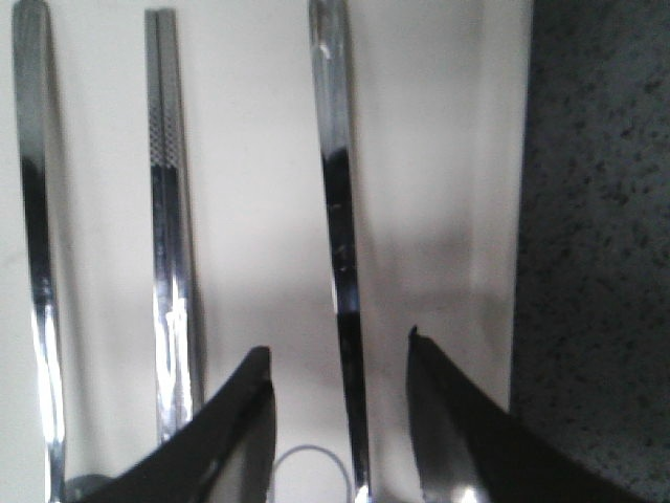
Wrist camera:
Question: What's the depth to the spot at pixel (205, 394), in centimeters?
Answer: 15

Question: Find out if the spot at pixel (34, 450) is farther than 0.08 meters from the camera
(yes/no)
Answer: yes

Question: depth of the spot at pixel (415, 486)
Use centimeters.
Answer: 15

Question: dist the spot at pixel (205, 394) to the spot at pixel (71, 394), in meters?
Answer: 0.04

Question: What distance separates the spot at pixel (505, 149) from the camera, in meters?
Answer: 0.13

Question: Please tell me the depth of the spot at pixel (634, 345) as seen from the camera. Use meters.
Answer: 0.14

